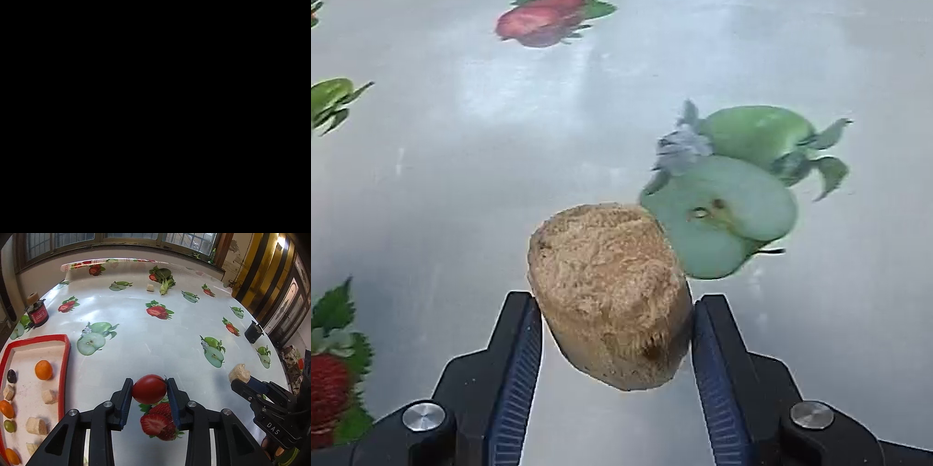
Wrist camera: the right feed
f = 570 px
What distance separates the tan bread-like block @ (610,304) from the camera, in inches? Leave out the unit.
4.3
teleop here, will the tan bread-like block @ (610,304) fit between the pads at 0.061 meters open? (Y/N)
Y.
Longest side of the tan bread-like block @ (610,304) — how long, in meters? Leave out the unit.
0.044
